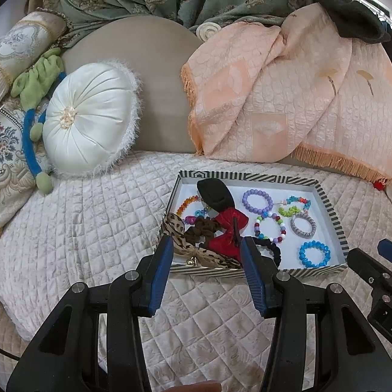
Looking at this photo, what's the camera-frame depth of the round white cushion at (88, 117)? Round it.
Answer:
16 inches
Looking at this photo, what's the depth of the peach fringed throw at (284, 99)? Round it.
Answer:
16 inches
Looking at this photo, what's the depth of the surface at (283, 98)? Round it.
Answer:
16 inches
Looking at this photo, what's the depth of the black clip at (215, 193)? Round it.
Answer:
14 inches
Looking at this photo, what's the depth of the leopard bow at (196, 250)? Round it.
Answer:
11 inches
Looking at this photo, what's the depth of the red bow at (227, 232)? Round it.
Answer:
12 inches
